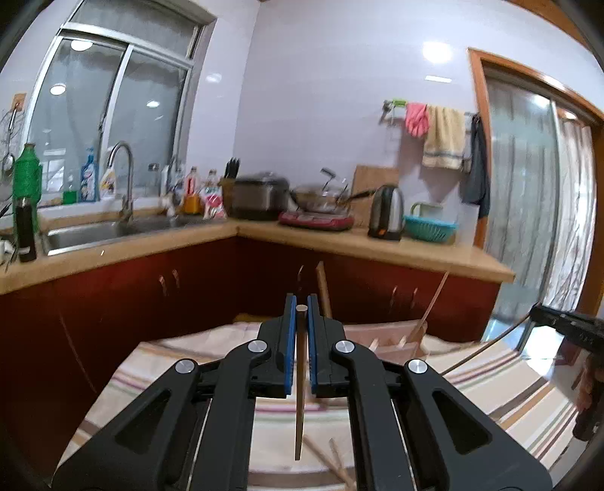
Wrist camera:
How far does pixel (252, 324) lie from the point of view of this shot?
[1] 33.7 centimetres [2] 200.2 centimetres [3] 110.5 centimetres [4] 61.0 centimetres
4
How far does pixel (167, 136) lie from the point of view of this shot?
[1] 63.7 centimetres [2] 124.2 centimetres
2
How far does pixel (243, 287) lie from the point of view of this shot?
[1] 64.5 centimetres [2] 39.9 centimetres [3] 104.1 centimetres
3
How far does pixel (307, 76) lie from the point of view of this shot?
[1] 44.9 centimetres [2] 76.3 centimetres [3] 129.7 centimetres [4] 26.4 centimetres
3
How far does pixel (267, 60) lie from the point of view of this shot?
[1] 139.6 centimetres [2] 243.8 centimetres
1
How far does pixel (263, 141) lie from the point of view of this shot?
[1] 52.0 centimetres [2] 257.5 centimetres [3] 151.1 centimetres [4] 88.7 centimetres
3
